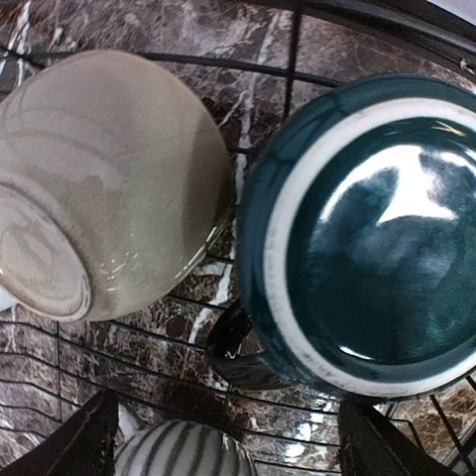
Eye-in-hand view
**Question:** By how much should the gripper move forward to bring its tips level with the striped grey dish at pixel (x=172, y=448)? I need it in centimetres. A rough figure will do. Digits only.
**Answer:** 3

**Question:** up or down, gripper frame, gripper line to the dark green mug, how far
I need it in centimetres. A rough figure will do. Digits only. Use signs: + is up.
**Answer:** 6

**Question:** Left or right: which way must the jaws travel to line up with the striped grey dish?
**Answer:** left

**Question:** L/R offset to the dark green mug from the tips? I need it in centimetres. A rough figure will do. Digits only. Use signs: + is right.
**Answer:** 3

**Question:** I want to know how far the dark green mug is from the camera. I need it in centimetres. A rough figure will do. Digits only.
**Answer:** 7

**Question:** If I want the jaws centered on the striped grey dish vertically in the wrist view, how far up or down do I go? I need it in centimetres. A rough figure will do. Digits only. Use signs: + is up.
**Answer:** -8

